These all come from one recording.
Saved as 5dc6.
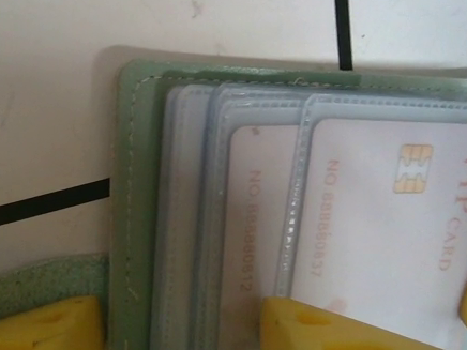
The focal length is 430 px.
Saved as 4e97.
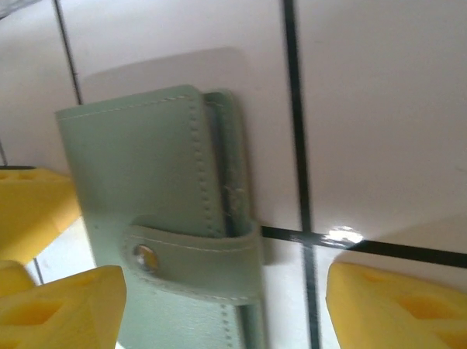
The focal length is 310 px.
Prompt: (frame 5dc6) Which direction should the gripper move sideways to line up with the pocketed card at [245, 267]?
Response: right

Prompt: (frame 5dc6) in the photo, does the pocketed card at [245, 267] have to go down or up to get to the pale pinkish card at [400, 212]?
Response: up

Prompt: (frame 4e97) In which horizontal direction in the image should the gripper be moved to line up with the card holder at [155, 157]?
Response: left

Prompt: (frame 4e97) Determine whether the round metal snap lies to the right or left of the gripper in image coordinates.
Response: left

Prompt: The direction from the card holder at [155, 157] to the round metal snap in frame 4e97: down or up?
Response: down

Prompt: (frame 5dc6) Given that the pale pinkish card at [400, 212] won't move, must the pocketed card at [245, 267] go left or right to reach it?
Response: right

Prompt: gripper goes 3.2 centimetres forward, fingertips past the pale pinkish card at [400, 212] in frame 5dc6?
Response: Yes

